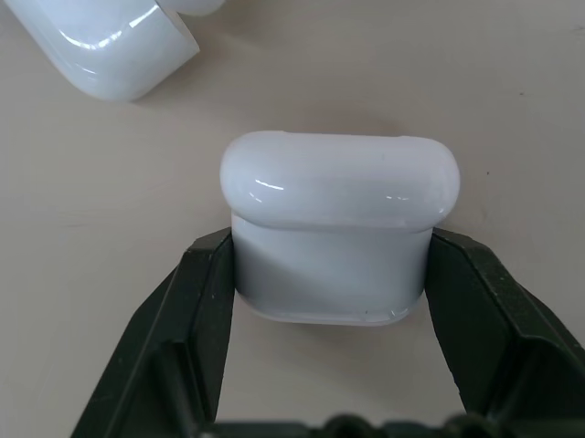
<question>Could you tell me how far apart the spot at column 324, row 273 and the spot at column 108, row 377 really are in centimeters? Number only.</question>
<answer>5</answer>
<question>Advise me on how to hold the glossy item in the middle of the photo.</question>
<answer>Grip it gently but firmly by its two sides, since its smooth surface could slip.</answer>
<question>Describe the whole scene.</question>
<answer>A glossy white object with rounded edges sits between two dark gripper fingers above a plain, light greyish-beige surface. Part of another glossy white object is visible at the upper left.</answer>
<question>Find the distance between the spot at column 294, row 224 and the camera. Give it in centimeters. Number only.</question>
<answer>8</answer>
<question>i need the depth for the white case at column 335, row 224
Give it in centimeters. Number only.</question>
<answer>8</answer>
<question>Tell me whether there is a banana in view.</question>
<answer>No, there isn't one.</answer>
